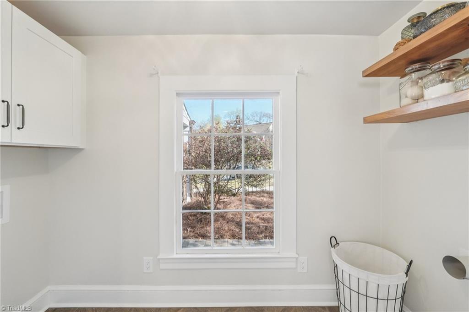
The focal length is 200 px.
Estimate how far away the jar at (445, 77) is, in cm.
88.5
